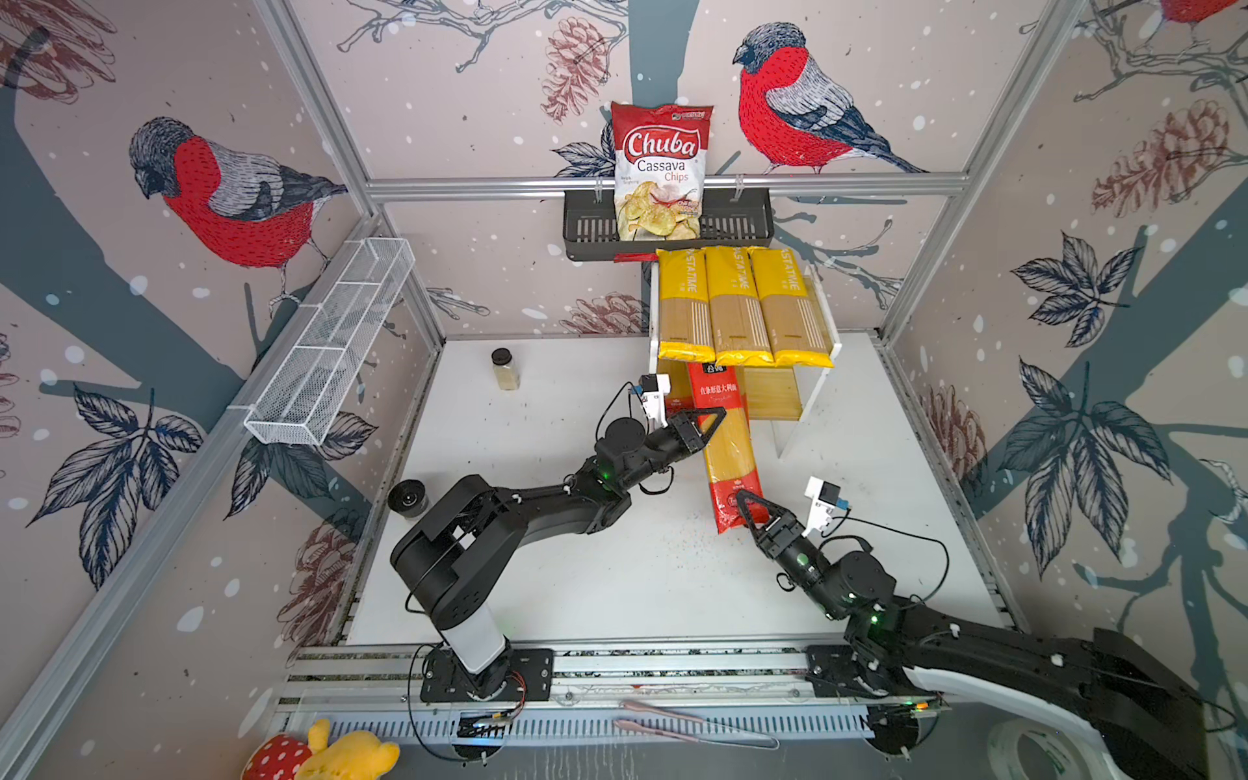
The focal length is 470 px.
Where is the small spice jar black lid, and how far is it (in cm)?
(507, 376), 108.9 cm
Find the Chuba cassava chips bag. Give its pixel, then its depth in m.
(652, 206), 0.891 m
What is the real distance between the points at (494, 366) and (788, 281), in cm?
65.3
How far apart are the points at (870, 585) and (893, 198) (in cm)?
80.4
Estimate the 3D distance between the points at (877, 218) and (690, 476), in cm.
72.7
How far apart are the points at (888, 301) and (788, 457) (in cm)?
53.2
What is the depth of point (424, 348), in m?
1.254
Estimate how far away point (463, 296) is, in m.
1.189
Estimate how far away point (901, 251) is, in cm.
108.7
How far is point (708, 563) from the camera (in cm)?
86.5
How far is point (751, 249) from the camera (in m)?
0.896
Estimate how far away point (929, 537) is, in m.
0.626
